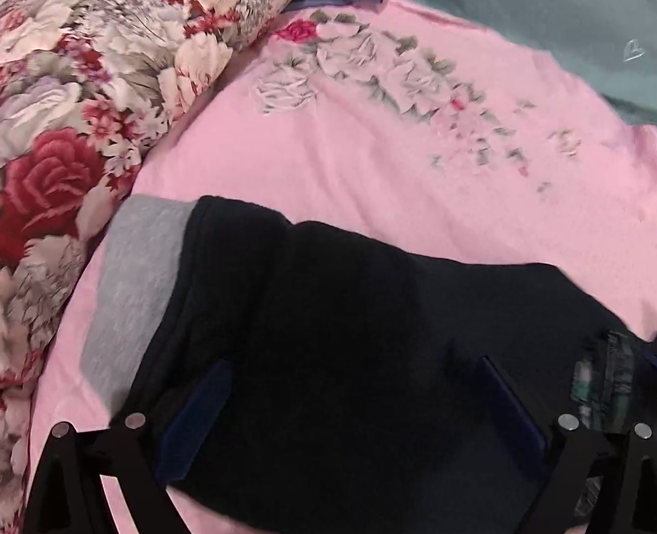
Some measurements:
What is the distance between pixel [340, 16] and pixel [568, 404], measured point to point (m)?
0.448 meters or so.
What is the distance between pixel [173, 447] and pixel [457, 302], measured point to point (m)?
0.142 meters or so.
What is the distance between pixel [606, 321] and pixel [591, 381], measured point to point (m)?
0.048 meters or so.
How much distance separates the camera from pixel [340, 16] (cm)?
I'd say 28.6 centimeters.
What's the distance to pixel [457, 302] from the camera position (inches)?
Maybe 5.9 inches.
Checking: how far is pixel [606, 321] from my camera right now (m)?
Its depth is about 0.148 meters.
